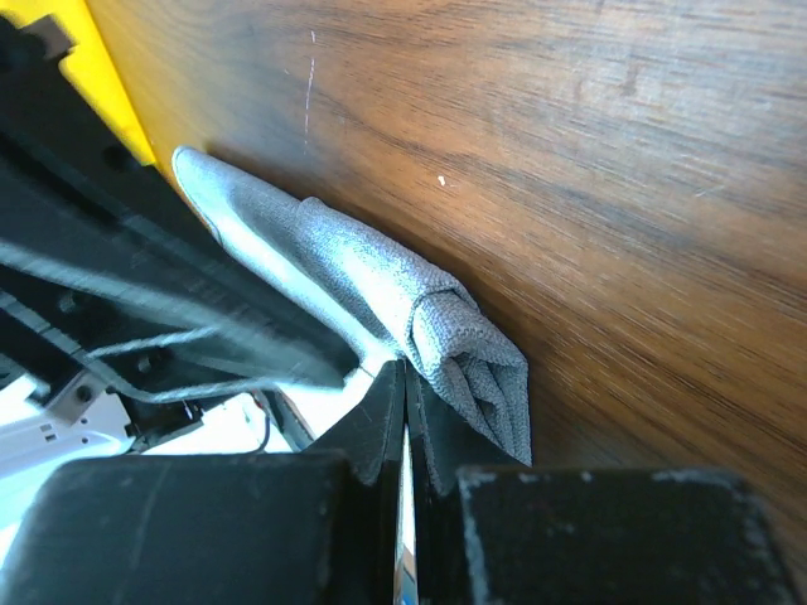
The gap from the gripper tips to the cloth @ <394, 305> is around 4.2 centimeters.
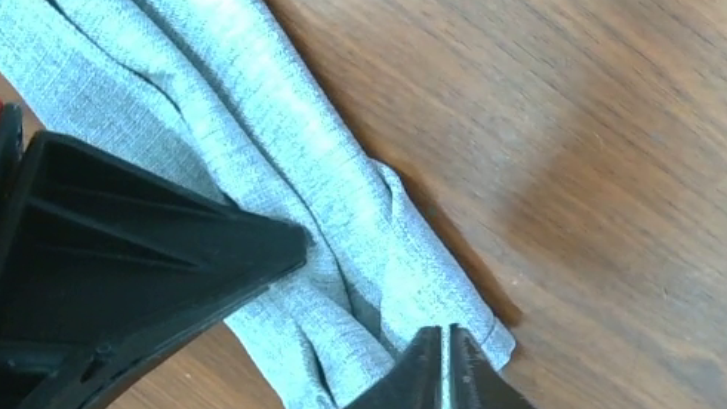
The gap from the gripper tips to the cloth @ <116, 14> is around 14.5 centimeters.
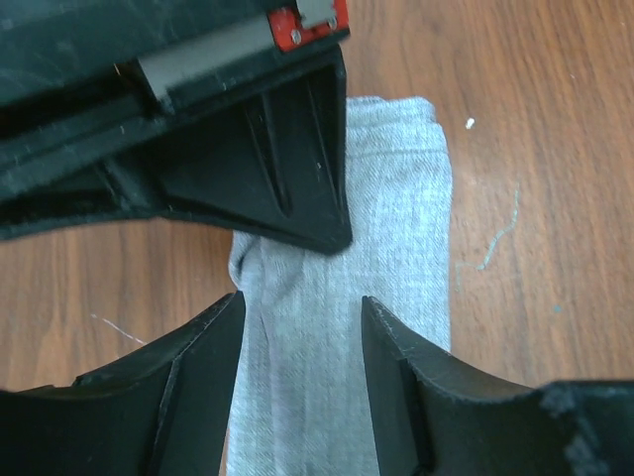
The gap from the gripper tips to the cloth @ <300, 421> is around 5.1 centimeters.
